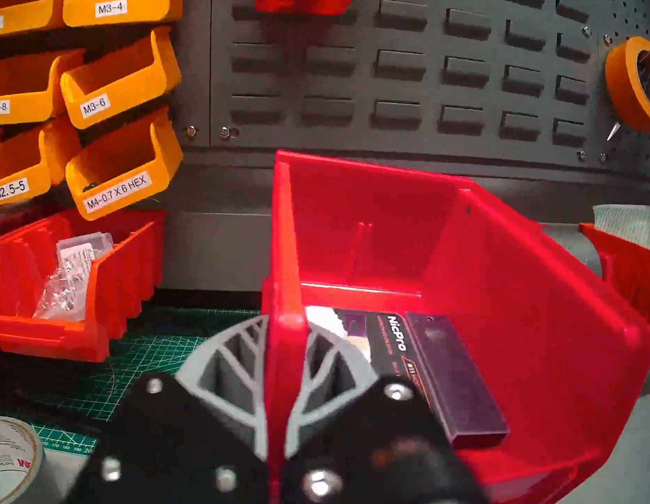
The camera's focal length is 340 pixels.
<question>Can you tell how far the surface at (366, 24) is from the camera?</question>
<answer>31.6cm</answer>
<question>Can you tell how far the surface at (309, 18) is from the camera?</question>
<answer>30.6cm</answer>
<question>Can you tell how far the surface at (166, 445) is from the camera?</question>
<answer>6.0cm</answer>
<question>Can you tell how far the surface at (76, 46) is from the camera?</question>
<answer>27.5cm</answer>
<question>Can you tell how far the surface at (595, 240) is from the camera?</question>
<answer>36.4cm</answer>
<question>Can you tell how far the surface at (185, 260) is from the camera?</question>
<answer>32.9cm</answer>
